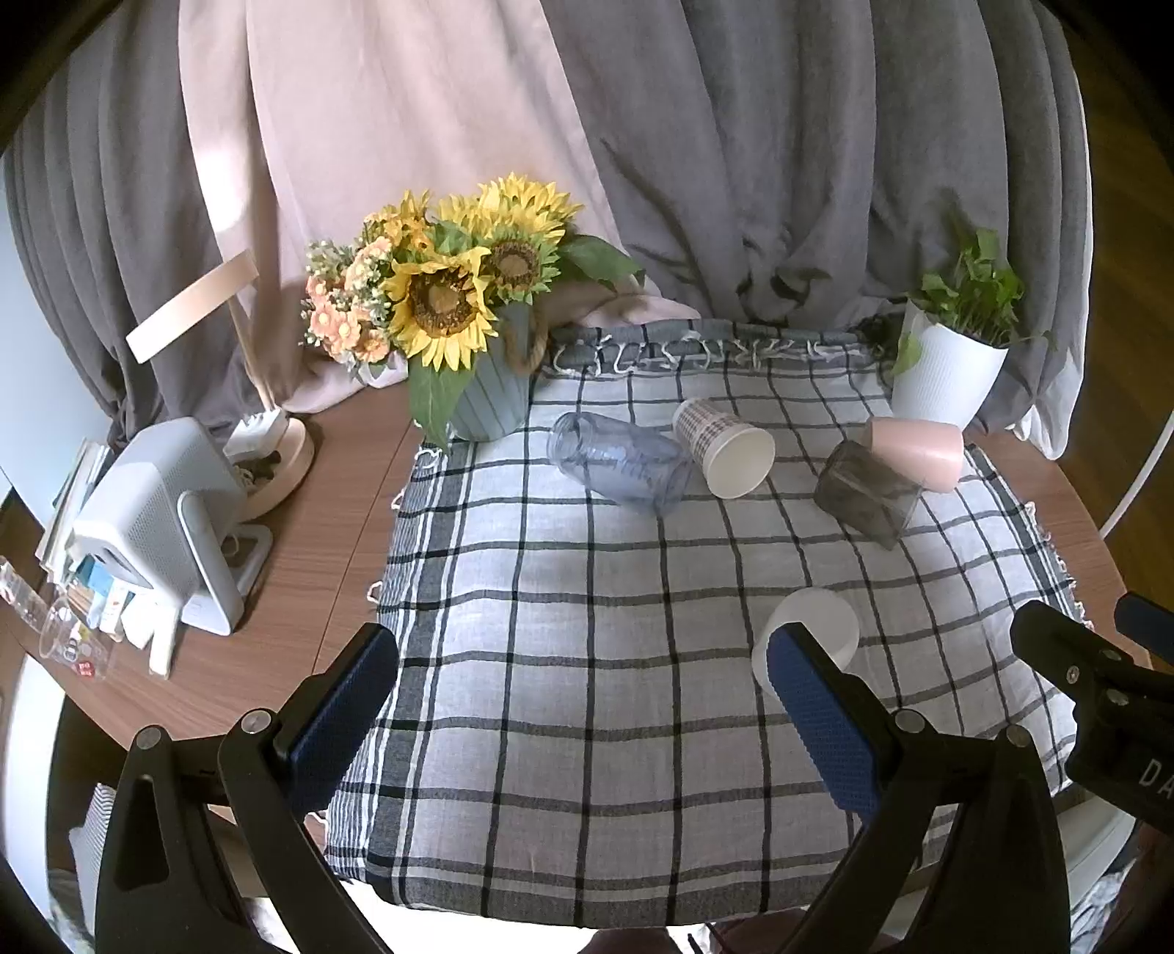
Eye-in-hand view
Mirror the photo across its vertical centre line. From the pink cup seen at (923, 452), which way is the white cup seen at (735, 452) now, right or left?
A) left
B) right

B

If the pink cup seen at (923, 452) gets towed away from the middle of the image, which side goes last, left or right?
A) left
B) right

A

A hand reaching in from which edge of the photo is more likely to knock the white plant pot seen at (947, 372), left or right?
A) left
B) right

B

